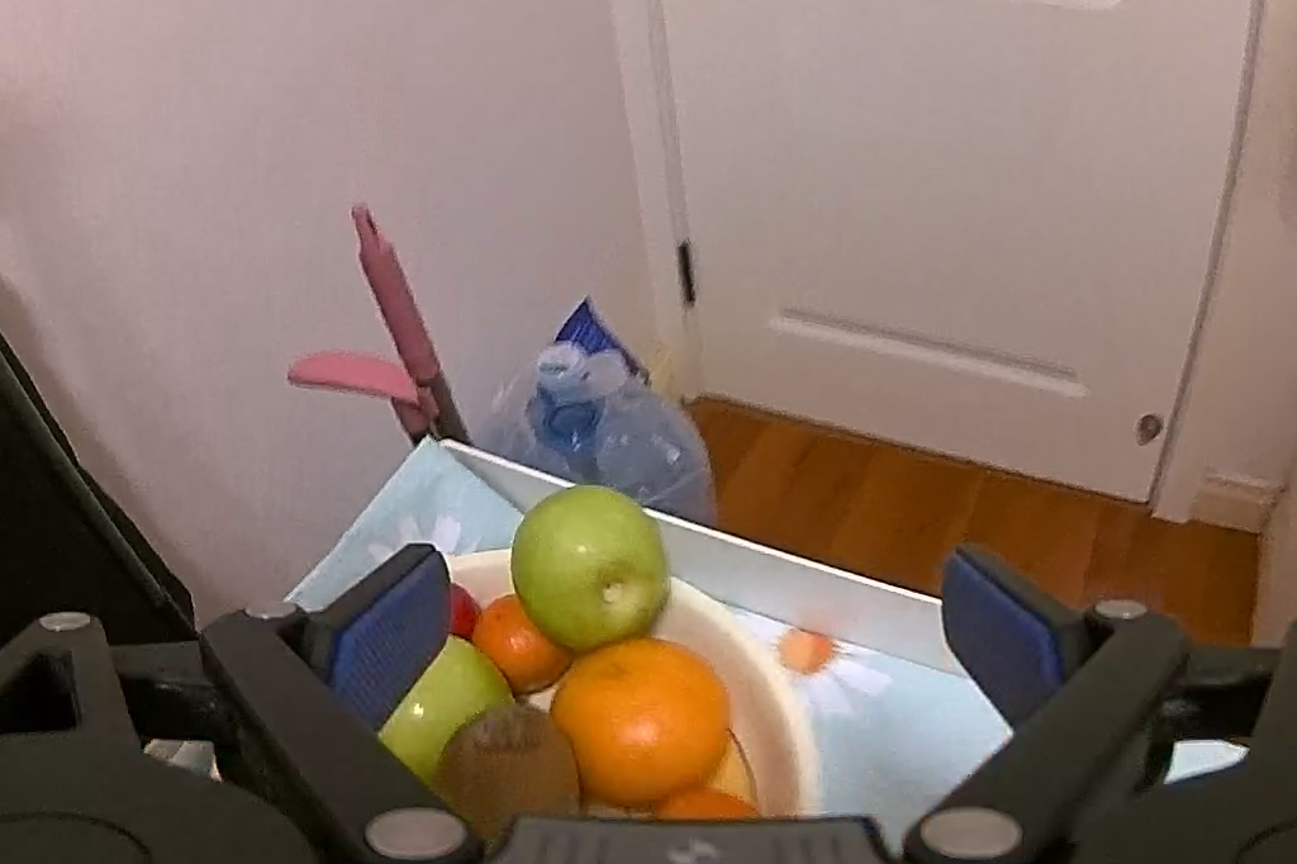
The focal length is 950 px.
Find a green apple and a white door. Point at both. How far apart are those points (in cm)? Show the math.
Green apple: at (592, 564), depth ≈ 29.2 cm
White door: at (931, 63), depth ≈ 110.3 cm
Gap in the image plane ≈ 52.5 cm
Depth gap = 110.3 - 29.2 = 81.1 cm
Total distance = √(gap in the image plane² + depth gap²) = √(52.5² + 81.1²) = 96.6 cm
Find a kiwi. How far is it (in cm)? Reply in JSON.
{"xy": [509, 767], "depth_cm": 23.5}
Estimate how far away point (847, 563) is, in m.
1.331
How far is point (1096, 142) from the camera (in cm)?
105.4
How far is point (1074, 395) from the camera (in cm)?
128.1
